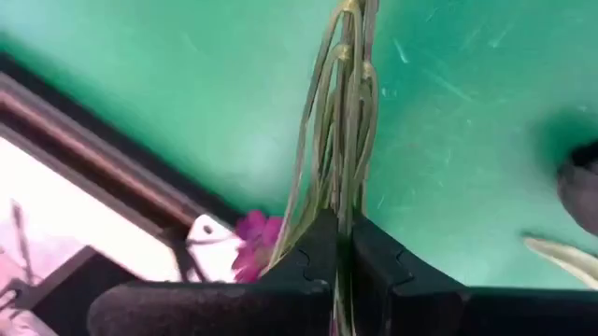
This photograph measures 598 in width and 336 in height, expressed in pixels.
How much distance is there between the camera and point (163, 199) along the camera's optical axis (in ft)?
0.717

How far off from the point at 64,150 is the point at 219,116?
5.41 inches

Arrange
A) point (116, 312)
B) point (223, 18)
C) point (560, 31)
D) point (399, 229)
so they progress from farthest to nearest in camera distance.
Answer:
point (399, 229) → point (223, 18) → point (560, 31) → point (116, 312)

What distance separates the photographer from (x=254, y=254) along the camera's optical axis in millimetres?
214

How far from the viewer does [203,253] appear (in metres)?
0.222

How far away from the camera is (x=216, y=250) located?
219 mm

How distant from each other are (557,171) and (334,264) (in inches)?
5.62

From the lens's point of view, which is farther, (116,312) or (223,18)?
(223,18)

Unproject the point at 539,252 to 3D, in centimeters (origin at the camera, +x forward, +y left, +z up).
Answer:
(17.3, -13.8, -4.7)

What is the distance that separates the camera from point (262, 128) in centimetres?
18.6

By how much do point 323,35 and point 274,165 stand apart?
87 millimetres

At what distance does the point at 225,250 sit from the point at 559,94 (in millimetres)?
208

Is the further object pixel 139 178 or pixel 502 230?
pixel 139 178

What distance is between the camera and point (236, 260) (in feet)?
0.709

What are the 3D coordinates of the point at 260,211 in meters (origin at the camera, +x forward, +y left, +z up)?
(0.225, 0.031, -0.030)

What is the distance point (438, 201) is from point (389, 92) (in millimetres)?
72

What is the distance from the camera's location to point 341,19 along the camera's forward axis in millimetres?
140

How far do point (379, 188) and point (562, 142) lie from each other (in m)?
0.089

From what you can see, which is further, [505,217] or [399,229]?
[399,229]

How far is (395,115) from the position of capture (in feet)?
0.510

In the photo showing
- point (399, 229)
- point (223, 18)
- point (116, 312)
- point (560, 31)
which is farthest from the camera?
point (399, 229)

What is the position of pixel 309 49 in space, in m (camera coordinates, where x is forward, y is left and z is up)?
(0.151, -0.004, 0.061)

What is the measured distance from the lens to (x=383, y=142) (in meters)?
0.165
